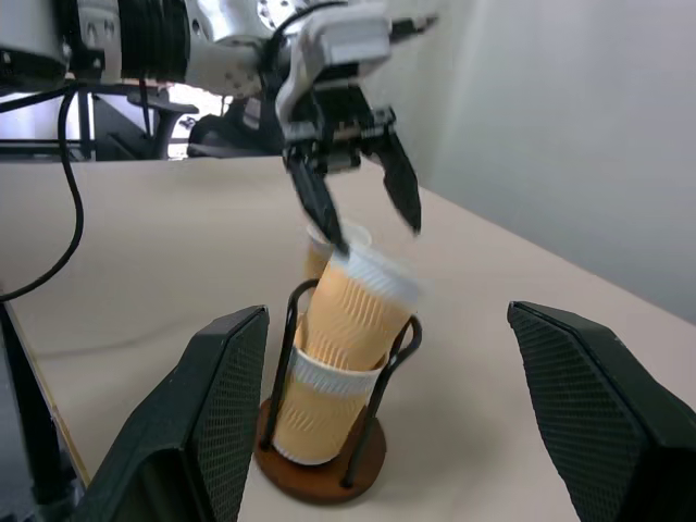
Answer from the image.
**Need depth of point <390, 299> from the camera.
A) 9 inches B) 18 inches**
A)

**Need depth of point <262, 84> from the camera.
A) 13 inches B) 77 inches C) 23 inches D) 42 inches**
A)

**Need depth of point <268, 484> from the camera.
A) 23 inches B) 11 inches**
B)

